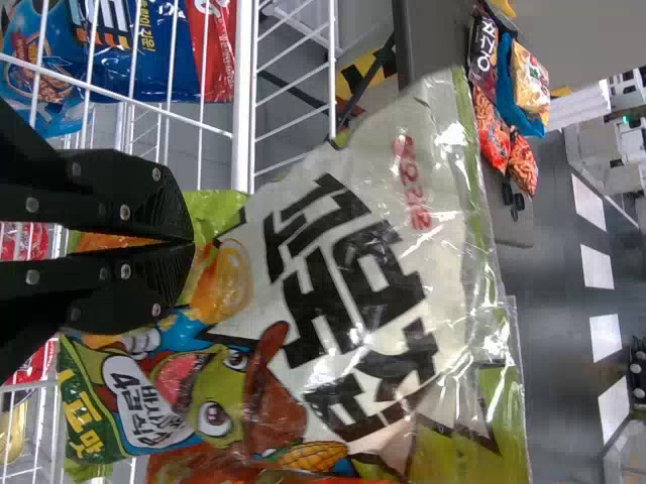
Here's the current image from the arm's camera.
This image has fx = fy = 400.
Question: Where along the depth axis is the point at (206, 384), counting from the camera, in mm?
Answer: I'd say 150 mm.

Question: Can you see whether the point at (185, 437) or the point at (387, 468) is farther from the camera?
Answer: The point at (185, 437) is more distant.

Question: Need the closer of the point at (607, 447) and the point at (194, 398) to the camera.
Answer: I'd say the point at (194, 398).

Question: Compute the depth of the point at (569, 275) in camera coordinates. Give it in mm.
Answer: The point at (569, 275) sits about 4207 mm away.

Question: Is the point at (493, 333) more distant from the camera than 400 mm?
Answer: No

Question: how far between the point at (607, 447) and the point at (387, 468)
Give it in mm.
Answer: My estimate is 5559 mm.

